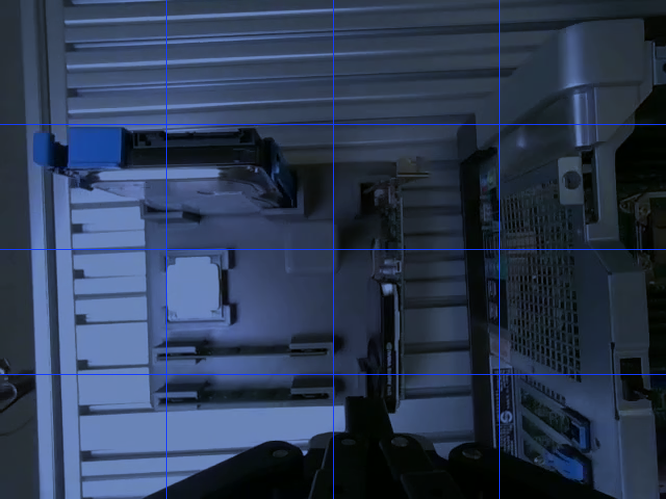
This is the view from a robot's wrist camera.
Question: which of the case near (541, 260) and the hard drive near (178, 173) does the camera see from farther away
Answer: the case

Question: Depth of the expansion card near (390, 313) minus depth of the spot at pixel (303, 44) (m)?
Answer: -0.089 m

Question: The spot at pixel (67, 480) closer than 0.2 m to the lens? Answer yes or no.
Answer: no

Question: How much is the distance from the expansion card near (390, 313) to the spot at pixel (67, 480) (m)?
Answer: 0.324 m

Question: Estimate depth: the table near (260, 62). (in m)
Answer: 0.366 m

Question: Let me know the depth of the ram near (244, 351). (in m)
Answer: 0.344 m

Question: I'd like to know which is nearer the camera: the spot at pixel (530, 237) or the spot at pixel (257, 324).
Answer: the spot at pixel (530, 237)

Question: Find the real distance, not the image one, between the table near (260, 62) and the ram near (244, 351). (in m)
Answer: 0.255 m

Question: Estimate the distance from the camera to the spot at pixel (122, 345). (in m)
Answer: 0.356 m

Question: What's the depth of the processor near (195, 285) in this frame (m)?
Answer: 0.336 m

